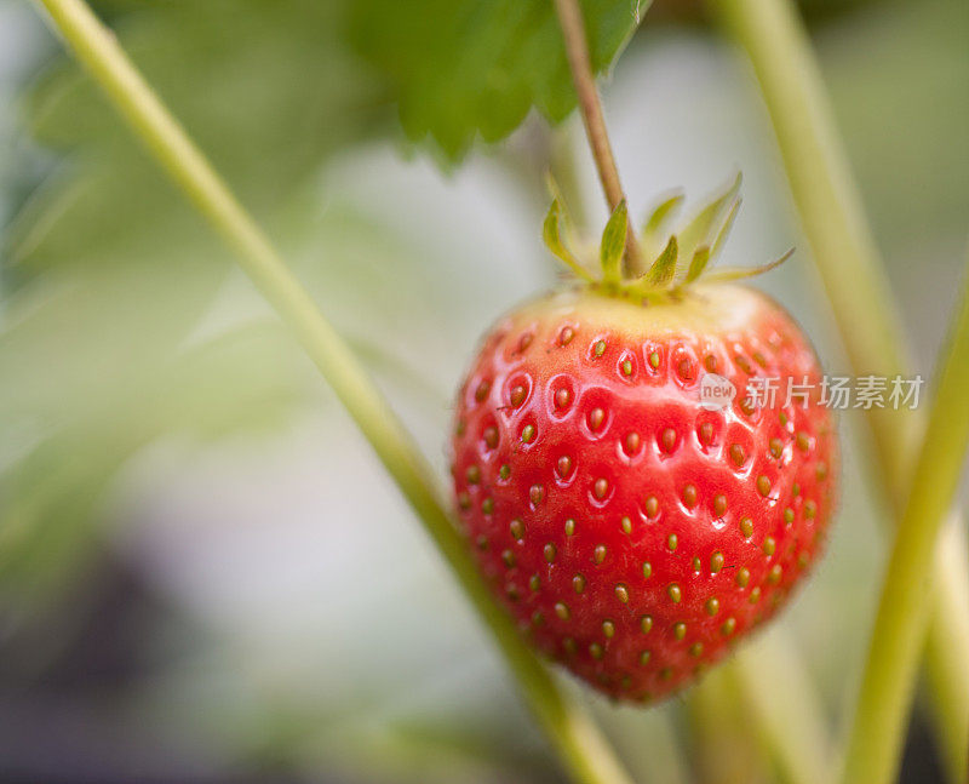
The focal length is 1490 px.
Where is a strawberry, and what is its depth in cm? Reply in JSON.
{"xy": [641, 470], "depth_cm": 11.6}
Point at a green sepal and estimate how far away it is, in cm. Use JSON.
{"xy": [745, 270], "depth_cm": 12.4}
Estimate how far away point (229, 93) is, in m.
0.16
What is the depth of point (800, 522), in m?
0.12
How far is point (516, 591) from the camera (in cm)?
12.4
